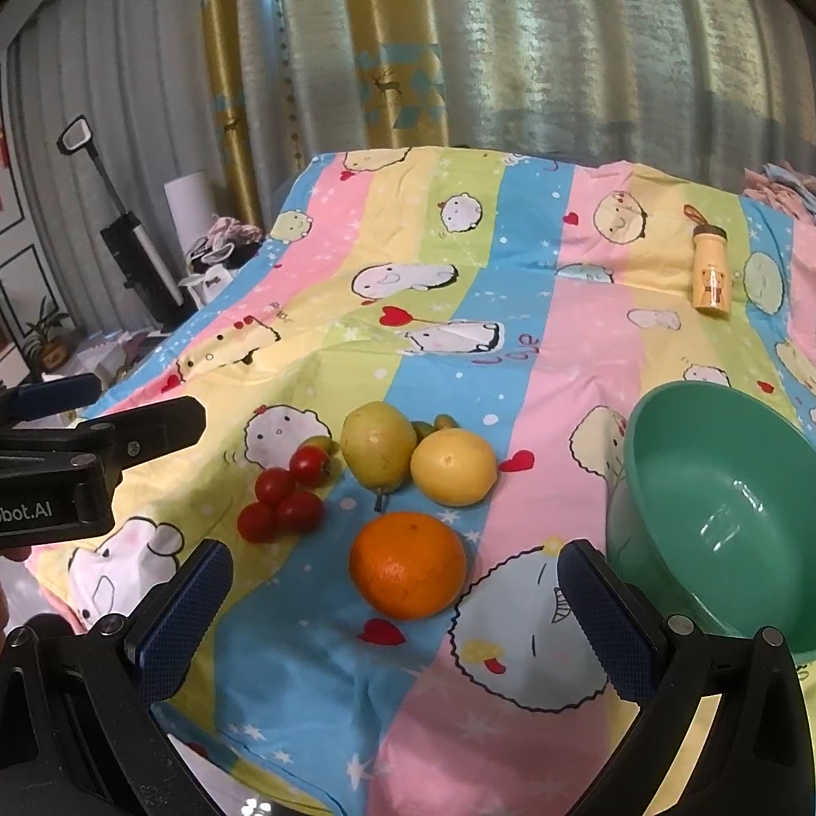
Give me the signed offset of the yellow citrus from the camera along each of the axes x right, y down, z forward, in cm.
[3.7, 2.3, 24.6]
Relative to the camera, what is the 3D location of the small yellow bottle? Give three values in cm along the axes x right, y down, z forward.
[47.2, -22.9, 40.3]
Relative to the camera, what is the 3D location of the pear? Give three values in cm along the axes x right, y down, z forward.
[-1.2, 1.2, 26.6]
